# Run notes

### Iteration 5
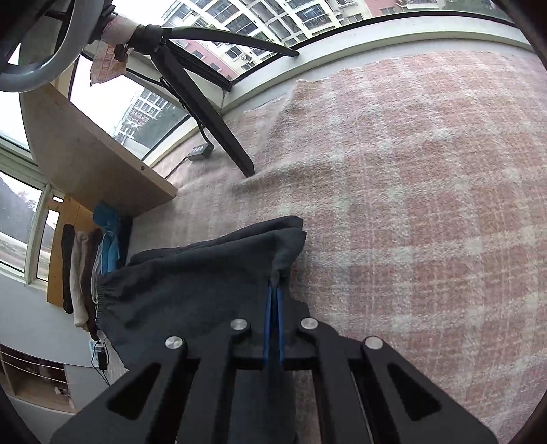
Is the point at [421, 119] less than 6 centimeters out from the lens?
No.


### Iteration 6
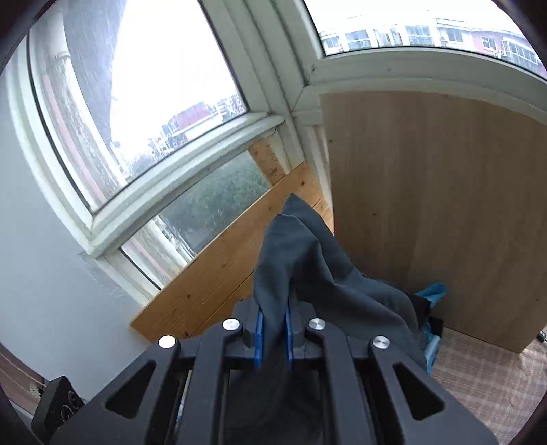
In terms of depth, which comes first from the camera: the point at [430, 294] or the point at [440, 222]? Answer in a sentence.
Of the point at [430, 294] and the point at [440, 222], the lower depth value goes to the point at [440, 222].

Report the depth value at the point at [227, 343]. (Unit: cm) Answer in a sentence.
Along the camera's viewing axis, the point at [227, 343] is 7.1 centimeters out.

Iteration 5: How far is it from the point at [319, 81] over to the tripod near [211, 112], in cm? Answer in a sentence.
The real-world distance between the point at [319, 81] and the tripod near [211, 112] is approximately 13.3 centimeters.

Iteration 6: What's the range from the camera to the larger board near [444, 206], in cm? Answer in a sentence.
From the lens, the larger board near [444, 206] is about 24.1 centimeters away.

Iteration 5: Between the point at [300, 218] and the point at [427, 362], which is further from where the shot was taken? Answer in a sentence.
Of the point at [427, 362] and the point at [300, 218], the more distant from the viewpoint is the point at [300, 218].

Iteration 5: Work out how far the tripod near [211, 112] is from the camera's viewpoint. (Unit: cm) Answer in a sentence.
The camera's distance to the tripod near [211, 112] comes out to 16.9 centimeters.

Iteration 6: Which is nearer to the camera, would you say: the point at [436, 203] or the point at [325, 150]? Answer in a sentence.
Comparing the point at [436, 203] with the point at [325, 150], the nearer to the camera is the point at [436, 203].

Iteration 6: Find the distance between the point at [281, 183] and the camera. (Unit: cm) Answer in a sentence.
In camera coordinates, the point at [281, 183] has a depth of 40.0 centimeters.

